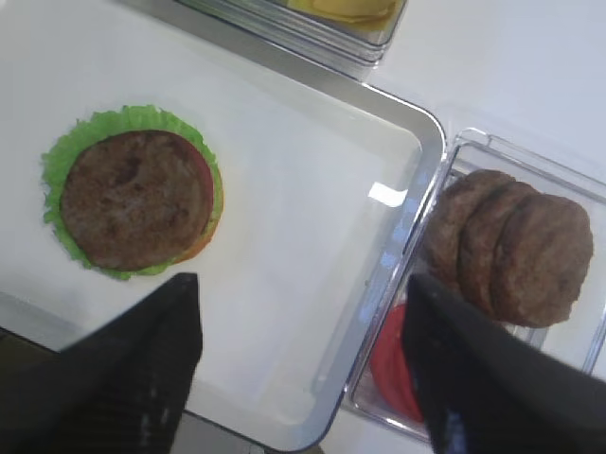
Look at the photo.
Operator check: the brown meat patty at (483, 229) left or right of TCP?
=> right
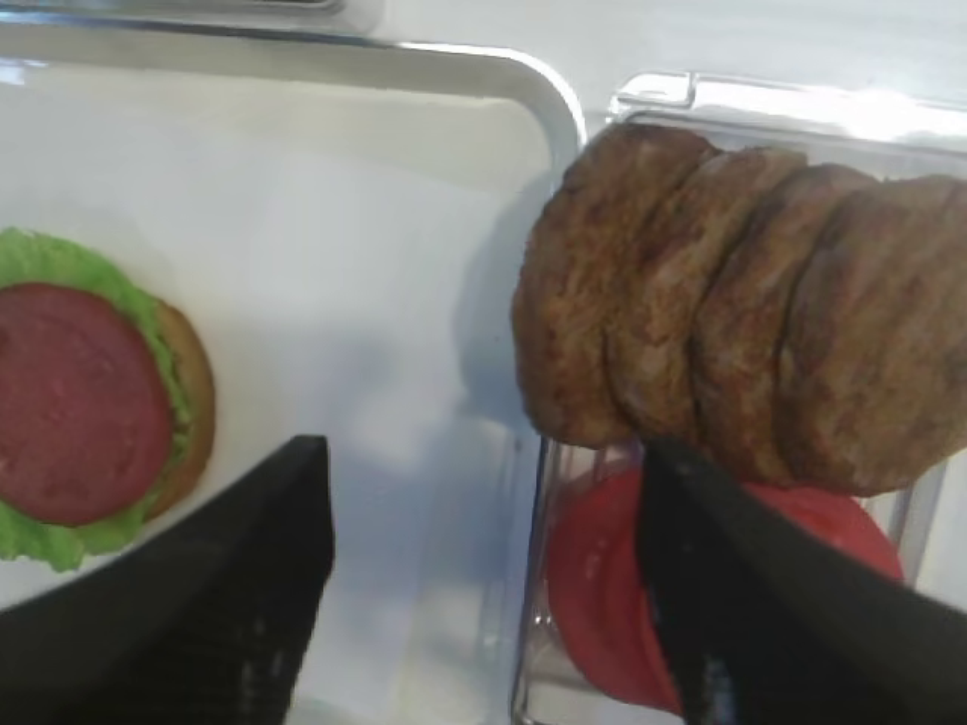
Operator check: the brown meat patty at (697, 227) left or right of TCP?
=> right
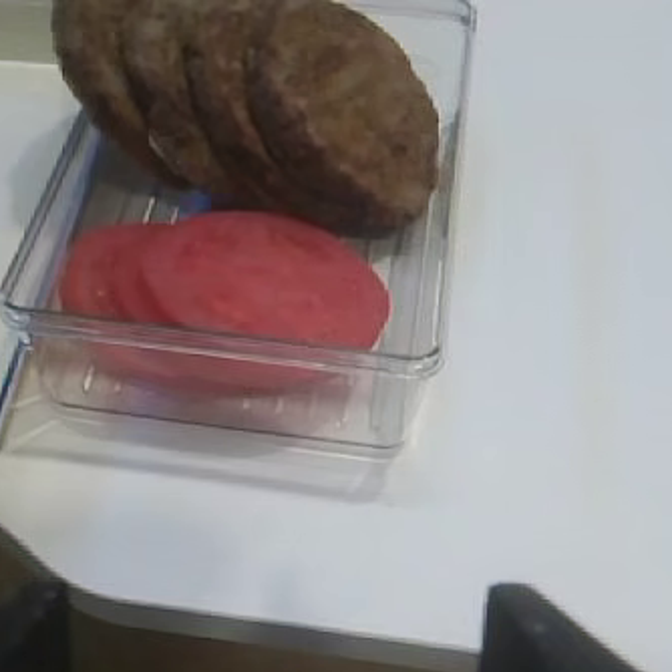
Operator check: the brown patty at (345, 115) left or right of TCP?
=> right
